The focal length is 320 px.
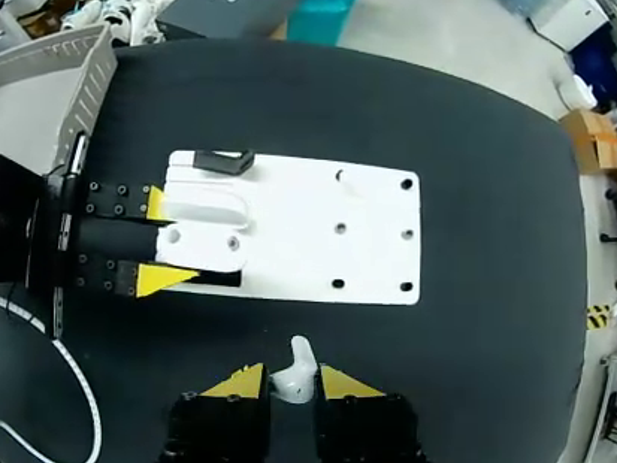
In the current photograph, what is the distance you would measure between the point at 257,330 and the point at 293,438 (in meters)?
0.139

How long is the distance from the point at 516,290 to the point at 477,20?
6.769ft

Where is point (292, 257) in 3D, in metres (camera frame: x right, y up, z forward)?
(-0.017, -0.028, 0.335)

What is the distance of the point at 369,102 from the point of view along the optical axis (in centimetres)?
39.2

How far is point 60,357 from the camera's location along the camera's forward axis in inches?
11.19

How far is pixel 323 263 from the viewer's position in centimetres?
33.8

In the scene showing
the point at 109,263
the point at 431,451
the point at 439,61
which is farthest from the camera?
the point at 439,61

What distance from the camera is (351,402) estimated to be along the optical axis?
82 millimetres

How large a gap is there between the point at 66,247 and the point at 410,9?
200.2 centimetres

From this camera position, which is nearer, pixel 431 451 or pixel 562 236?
pixel 431 451

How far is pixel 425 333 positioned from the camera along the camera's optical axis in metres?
0.347

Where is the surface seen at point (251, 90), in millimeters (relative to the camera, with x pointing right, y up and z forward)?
(-71, 184, 374)

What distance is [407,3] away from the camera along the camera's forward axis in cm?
146.2

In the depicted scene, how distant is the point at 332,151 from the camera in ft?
1.217

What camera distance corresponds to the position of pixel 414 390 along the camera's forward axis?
33.4cm

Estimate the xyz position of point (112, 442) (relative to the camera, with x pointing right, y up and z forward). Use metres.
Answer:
(-0.246, -0.266, 0.275)

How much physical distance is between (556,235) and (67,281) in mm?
612

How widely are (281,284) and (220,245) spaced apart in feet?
0.564

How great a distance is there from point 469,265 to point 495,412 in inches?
8.94

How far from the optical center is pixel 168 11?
517 mm

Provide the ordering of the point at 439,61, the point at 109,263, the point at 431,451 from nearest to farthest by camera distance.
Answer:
the point at 109,263 → the point at 431,451 → the point at 439,61

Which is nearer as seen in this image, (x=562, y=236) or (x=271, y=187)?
(x=271, y=187)
